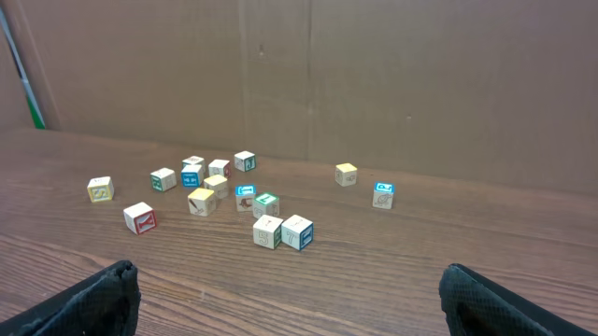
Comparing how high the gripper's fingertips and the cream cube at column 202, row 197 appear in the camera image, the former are lower.
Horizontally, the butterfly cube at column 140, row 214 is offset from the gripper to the left.
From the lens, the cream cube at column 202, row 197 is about 457 mm away.
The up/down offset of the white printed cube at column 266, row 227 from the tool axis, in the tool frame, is 163 mm down.
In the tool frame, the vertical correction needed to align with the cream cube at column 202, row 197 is 161 mm down.
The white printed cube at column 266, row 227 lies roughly 303 mm from the fingertips.
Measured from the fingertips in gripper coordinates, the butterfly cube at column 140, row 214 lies 217 mm left, 161 mm down and 278 mm forward.
